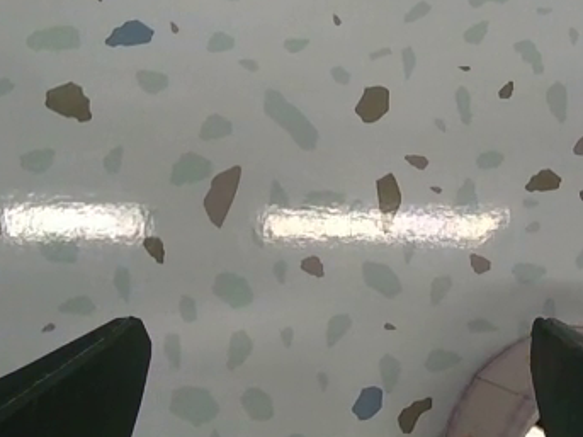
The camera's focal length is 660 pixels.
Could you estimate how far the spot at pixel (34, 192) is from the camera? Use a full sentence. Along the camera's viewing axis, the spot at pixel (34, 192) is 11.2 inches out.
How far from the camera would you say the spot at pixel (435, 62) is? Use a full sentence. The camera is separated from the spot at pixel (435, 62) by 12.1 inches.
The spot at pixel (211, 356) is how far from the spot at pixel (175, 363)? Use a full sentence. The Euclidean distance from the spot at pixel (175, 363) to the spot at pixel (211, 356) measures 0.6 inches.
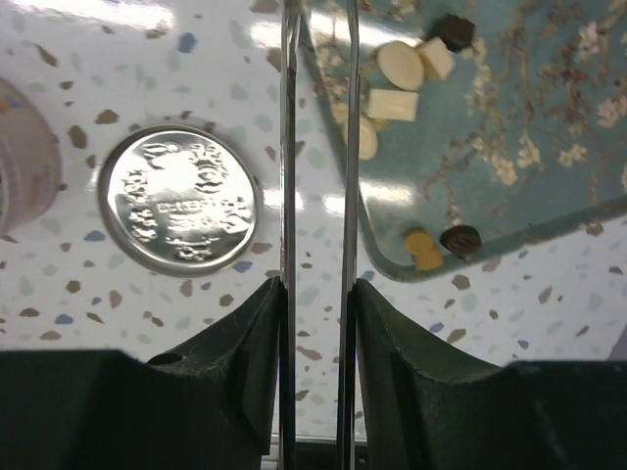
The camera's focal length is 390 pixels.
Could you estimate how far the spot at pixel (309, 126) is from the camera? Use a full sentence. Along the camera's viewing axis, the spot at pixel (309, 126) is 12.6 inches out.
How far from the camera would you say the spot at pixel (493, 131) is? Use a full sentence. The camera is separated from the spot at pixel (493, 131) by 12.7 inches.
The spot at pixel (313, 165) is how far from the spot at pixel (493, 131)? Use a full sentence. The Euclidean distance from the spot at pixel (493, 131) to the spot at pixel (313, 165) measures 6.1 inches.
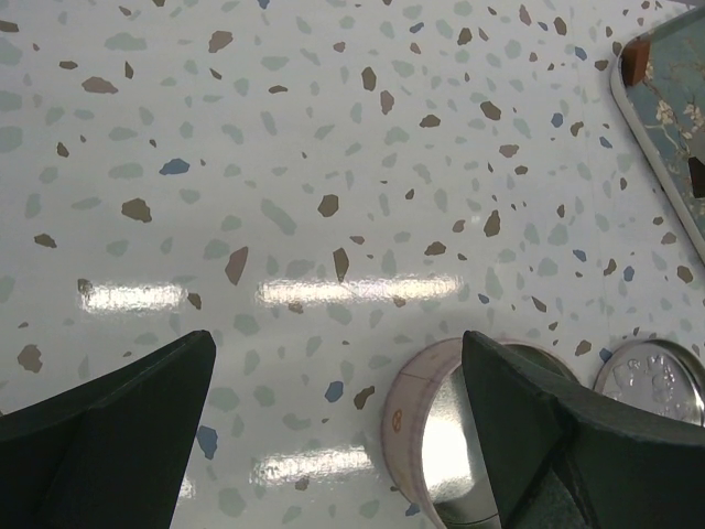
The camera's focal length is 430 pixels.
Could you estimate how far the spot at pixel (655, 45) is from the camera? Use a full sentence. Along the camera's viewing axis, the spot at pixel (655, 45) is 17.2 inches out.
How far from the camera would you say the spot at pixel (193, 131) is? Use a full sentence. The camera is separated from the spot at pixel (193, 131) by 11.8 inches.
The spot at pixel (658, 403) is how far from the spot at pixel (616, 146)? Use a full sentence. The Euclidean distance from the spot at pixel (616, 146) to the spot at pixel (658, 403) measures 9.6 inches.
